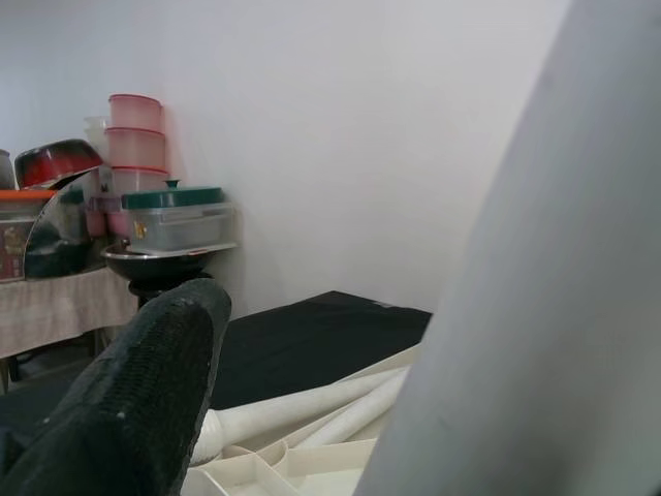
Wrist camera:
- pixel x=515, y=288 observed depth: 10.1cm.
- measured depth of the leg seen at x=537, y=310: 8.9cm.
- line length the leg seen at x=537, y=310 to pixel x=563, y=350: 1.0cm.
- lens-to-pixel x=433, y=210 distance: 84.8cm.
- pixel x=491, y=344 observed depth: 10.7cm.
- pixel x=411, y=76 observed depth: 84.8cm.
